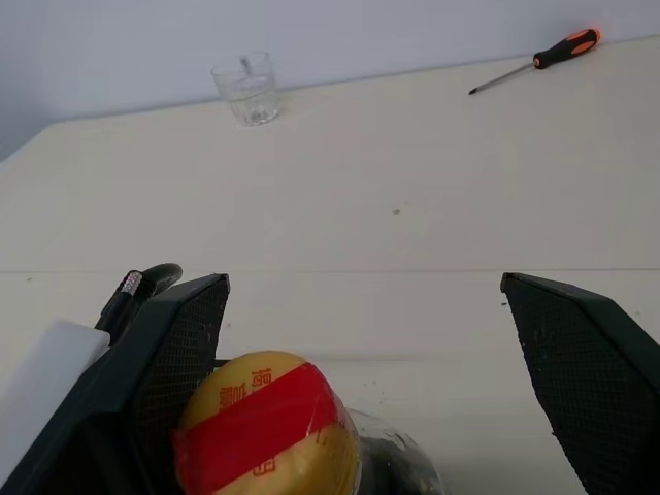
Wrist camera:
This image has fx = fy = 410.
1. Measure the straight-line distance from pixel (578, 51) to the yellow cap at (266, 422). Tell me briefly.
556mm or so.
2. How much is the distance from pixel (613, 432) to pixel (47, 362)? Tell me briefly.
Just about 102mm.
3. The yellow cap at (266, 422) is how far from the camera? Tell me briefly.
Looks like 68mm.
4. Distance from camera to pixel (435, 356) minus distance to pixel (173, 398): what is it? Tell me briefly.
Just about 178mm.
